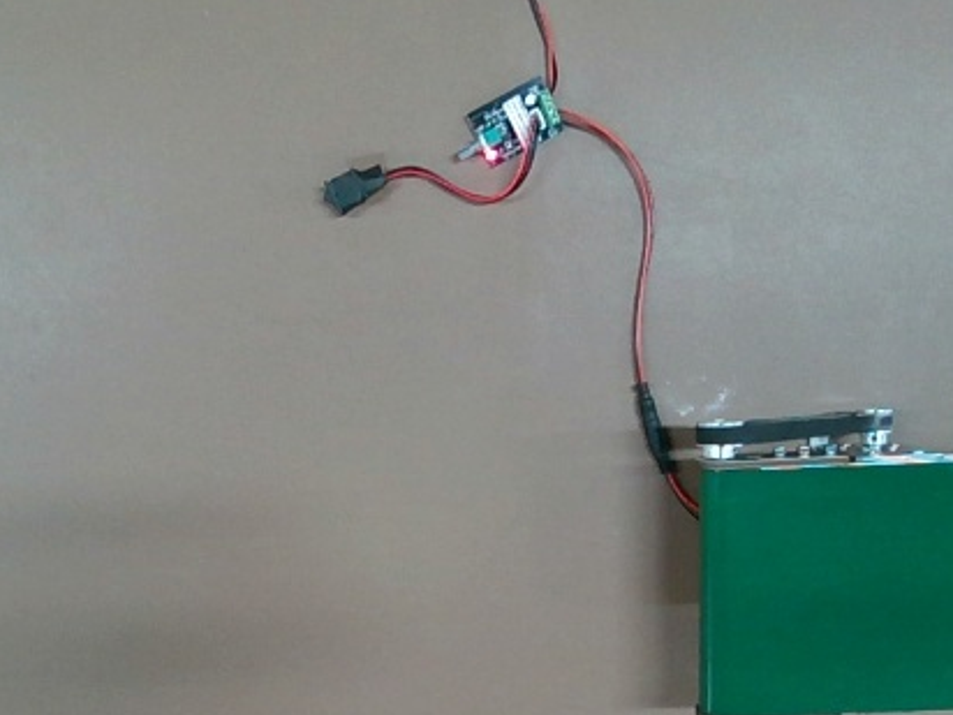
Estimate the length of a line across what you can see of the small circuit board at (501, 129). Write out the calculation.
Real size ≈ 6.1 cm
Opposite edges: (461, 151), (553, 102)
Size in pixels = √((553 − 461)² + (151 − 102)²) = 104 px
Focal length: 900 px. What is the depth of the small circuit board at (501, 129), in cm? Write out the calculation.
Distance from the camera = focal length × real size ÷ size in pixels = 900 × 6.1 ÷ 104 = 52.8 cm
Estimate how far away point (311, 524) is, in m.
0.595
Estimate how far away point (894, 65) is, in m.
0.532
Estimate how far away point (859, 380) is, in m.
0.563
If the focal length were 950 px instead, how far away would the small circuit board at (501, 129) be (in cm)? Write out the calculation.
Distance from the camera = focal length × real size ÷ size in pixels = 950 × 6.1 ÷ 104 = 55.7 cm
